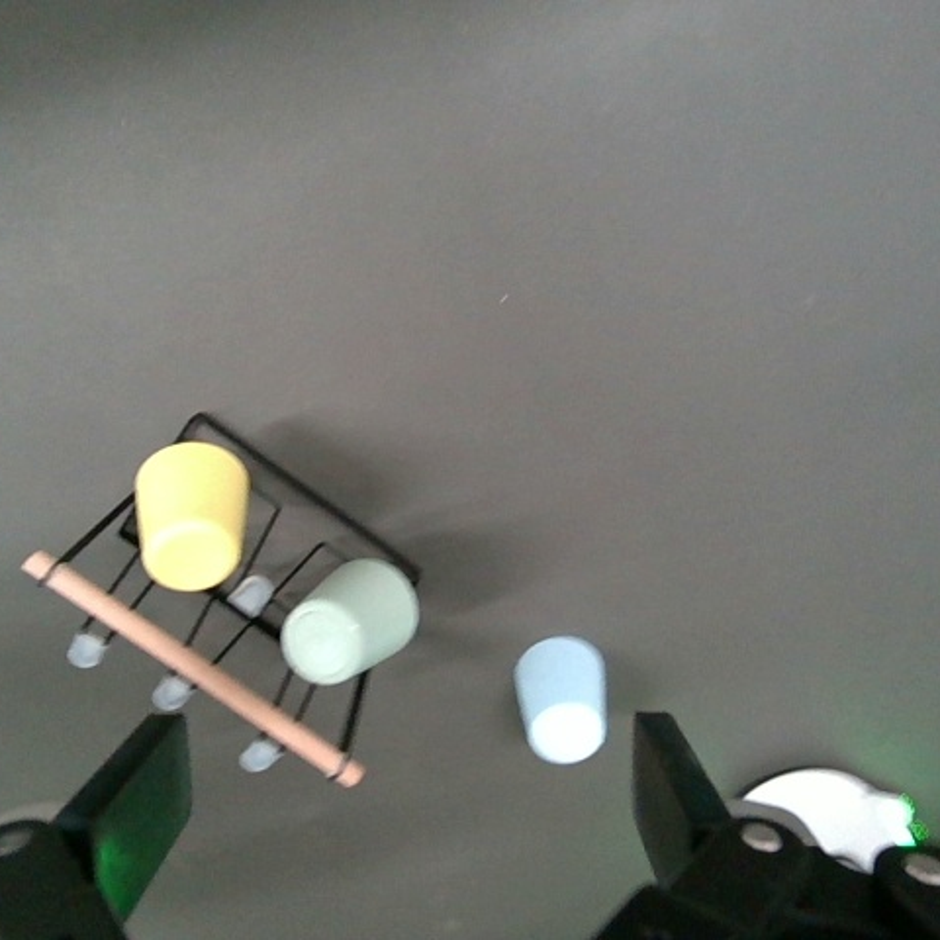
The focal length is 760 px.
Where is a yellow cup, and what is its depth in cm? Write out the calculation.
Position in the image: (194, 484)
Edges: (191, 443), (191, 590)
Span in the image = 590 - 443 = 147 px
Actual span: about 9.8 cm
Distance from the camera = focal length * actual span / span in the image = 760 * 9.8 / 147 = 50.7 cm
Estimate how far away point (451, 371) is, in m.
0.585
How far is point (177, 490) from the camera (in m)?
0.481
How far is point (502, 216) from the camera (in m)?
0.542
